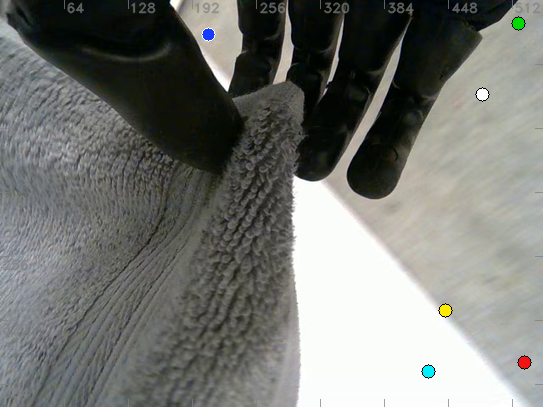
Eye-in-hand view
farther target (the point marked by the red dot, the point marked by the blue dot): the point marked by the blue dot
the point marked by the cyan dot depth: 451 mm
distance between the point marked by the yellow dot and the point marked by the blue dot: 842 mm
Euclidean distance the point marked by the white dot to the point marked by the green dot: 111 mm
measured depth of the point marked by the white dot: 548 mm
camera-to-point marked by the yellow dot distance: 601 mm
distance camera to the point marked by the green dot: 515 mm
